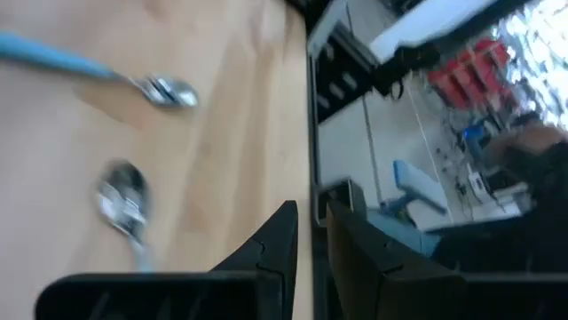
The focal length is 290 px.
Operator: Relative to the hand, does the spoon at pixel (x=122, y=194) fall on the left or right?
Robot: Left
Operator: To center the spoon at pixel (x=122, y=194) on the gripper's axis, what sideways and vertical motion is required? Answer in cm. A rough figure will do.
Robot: Left 12 centimetres; down 3 centimetres
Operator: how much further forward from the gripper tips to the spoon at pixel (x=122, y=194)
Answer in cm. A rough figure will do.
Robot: 7 centimetres
